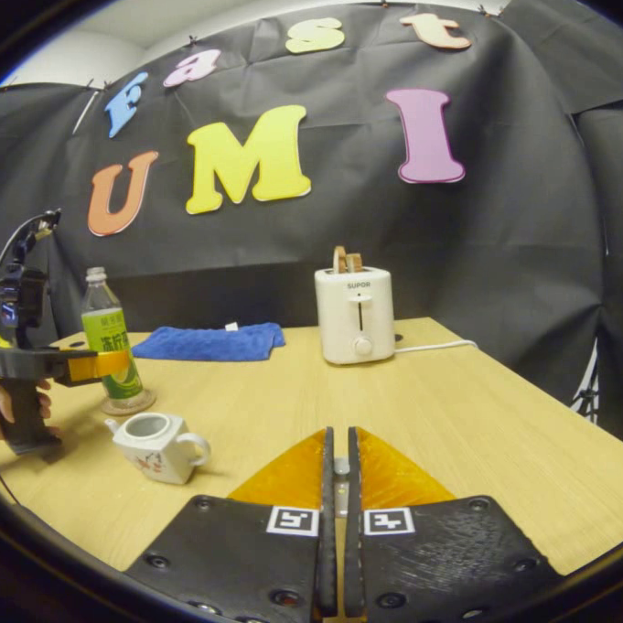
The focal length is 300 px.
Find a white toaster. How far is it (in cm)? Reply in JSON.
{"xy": [353, 295], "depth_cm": 48.2}
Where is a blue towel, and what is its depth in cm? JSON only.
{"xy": [243, 345], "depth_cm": 62.9}
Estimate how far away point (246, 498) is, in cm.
8.2
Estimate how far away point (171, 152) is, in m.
0.698
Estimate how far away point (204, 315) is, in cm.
81.2
